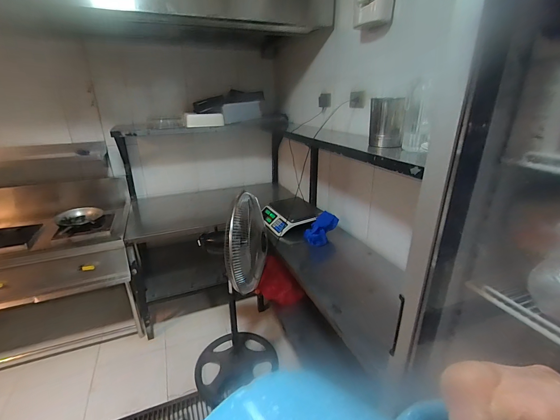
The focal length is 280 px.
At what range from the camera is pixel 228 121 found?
2013 millimetres

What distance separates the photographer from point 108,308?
1.80 meters

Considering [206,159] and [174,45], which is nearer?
[174,45]

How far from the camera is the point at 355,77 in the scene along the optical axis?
1.43m

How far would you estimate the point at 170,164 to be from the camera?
7.258 ft

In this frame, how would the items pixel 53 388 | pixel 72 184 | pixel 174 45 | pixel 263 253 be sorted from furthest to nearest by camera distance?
pixel 72 184 > pixel 174 45 > pixel 53 388 > pixel 263 253

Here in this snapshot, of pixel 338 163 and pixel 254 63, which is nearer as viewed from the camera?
pixel 338 163

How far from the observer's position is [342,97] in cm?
155.2

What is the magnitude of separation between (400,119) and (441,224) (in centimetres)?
75.0

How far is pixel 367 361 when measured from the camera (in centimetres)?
93.2

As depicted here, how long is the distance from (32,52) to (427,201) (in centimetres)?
244.3

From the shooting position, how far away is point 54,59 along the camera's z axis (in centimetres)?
180.6

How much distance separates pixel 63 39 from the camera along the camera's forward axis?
1.75 meters

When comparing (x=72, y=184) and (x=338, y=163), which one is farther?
(x=72, y=184)

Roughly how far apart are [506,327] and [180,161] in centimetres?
218.3

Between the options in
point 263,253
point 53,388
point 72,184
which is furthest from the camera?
point 72,184

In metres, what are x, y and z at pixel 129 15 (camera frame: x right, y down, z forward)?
(-0.940, -1.217, 1.772)

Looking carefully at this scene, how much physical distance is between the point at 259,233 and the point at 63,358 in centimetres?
152.9

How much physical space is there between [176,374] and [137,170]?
56.39 inches

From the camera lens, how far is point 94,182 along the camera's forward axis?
2243 millimetres

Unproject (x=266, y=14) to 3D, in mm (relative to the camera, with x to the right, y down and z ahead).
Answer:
(-99, -1439, 2087)

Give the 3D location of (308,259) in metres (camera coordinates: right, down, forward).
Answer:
(0.163, 0.281, 1.612)

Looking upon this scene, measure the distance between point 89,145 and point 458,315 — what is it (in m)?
2.34
